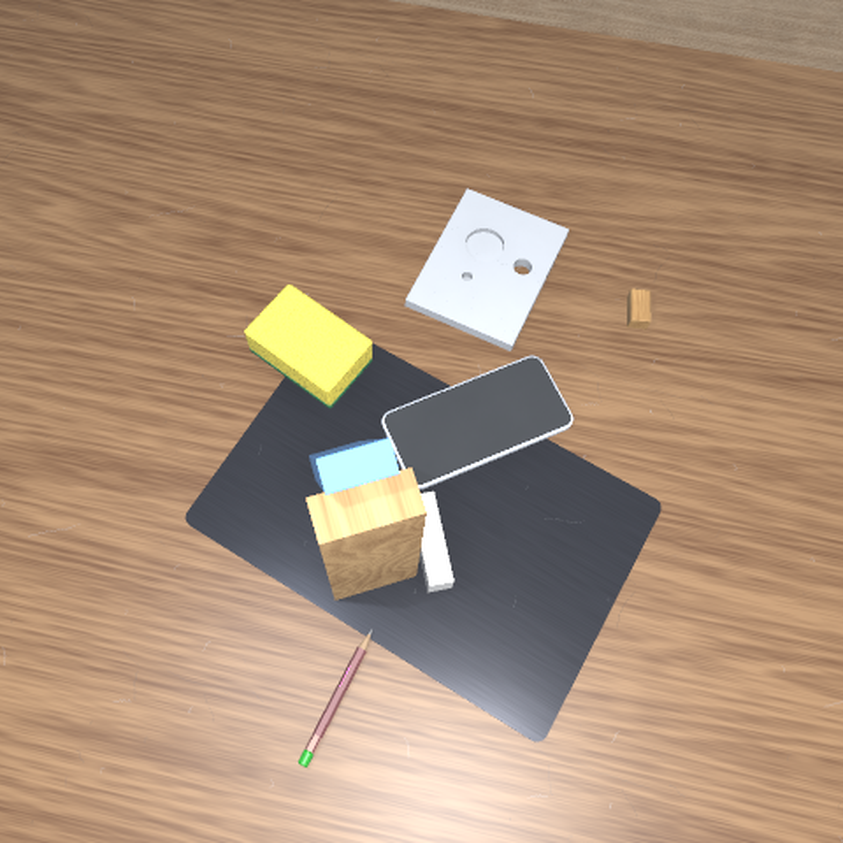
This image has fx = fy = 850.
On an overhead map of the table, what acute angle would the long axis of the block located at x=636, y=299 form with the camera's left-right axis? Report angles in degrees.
85 deg
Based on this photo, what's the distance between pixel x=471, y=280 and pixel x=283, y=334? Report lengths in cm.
18.4 centimetres
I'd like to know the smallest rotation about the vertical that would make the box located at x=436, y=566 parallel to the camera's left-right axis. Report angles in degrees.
78 deg
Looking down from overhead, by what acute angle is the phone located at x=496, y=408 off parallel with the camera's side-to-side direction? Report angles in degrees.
24 deg
